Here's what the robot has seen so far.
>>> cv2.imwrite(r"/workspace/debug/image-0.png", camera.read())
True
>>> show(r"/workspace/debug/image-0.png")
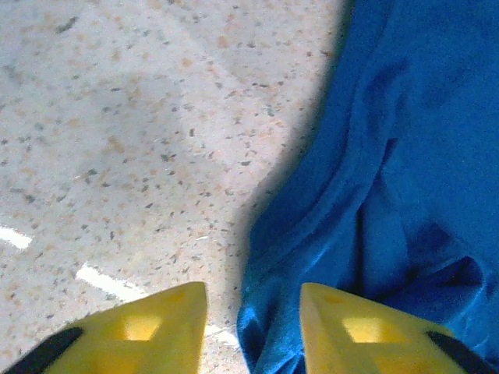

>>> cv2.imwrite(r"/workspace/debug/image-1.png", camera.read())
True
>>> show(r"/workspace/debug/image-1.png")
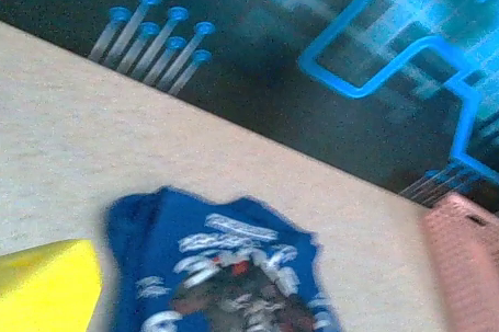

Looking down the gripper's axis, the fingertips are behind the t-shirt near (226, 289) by 22.1 cm.
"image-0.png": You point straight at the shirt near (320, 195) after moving 3.1 cm to the right and 0.4 cm up.
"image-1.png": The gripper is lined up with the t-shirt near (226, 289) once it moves 7.9 cm to the left and 27.5 cm down.
